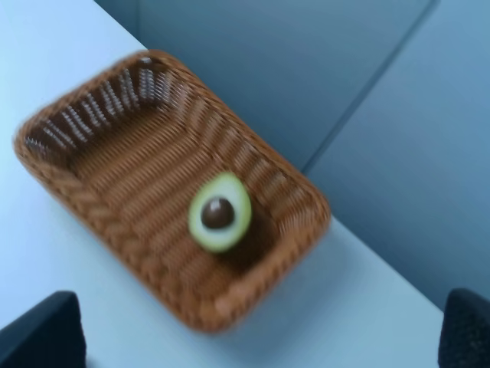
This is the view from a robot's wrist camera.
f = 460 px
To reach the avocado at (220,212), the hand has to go left.
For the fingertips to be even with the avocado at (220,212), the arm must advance 12.4 in.
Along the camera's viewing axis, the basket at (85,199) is 17.8 in out.
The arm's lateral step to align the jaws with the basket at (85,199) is 6.2 in to the left.
